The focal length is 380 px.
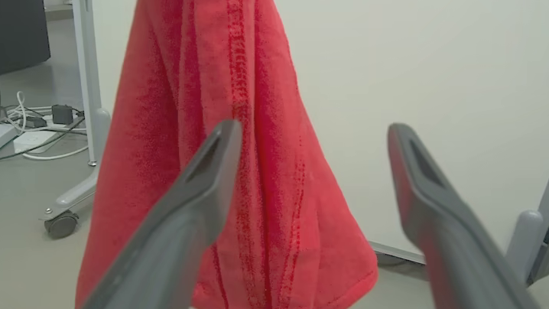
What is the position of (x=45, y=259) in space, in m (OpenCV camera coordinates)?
(-0.475, 0.217, 0.851)

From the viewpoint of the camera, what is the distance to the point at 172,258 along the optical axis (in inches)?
2.89

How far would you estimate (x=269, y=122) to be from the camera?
14.0cm

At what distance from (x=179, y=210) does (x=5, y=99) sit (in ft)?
6.013

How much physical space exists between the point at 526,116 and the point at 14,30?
6.930 feet

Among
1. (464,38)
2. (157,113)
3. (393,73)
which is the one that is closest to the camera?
(157,113)

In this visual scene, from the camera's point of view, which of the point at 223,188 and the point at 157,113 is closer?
the point at 223,188

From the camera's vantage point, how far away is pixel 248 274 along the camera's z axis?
157mm

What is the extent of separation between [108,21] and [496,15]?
77.8 cm

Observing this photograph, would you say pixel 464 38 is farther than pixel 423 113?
No

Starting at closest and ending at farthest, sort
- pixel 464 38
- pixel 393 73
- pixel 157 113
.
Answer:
pixel 157 113, pixel 464 38, pixel 393 73

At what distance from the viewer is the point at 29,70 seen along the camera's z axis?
6.317ft

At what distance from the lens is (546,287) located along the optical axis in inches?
15.72

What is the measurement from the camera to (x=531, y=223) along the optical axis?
0.648 metres

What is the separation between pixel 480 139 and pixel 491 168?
6.0 centimetres

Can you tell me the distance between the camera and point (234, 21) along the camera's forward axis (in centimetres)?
12.3

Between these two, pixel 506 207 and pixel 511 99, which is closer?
pixel 511 99

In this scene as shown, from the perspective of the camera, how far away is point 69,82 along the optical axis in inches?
71.05

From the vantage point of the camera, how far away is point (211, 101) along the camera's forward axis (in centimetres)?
13.2

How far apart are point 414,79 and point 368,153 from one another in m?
0.171

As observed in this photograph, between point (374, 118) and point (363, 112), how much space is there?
0.076 feet

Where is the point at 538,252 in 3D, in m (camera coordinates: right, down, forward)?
(0.507, 0.192, 0.682)

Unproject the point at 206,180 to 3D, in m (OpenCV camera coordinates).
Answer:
(-0.015, 0.006, 0.088)
